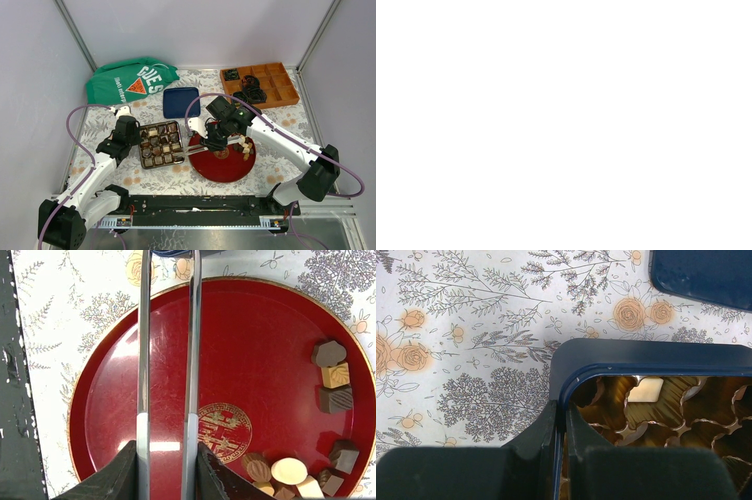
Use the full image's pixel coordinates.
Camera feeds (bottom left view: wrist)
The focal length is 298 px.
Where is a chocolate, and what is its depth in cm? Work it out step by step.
Location: (335, 398)
Opposite edges: (334, 388), (337, 413)
Size in pixels = √((337 − 334)² + (413 − 388)²) = 25 px
True size ≈ 2.5 cm
Depth = focal length × true size ÷ size in pixels = 298 × 2.5 ÷ 25 = 29.8 cm
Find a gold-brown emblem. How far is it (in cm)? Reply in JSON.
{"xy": [223, 431], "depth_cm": 31.1}
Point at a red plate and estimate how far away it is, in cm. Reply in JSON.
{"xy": [259, 331], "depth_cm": 27.9}
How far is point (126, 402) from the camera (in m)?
0.303
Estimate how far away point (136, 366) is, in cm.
29.1
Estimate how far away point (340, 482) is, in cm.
30.9
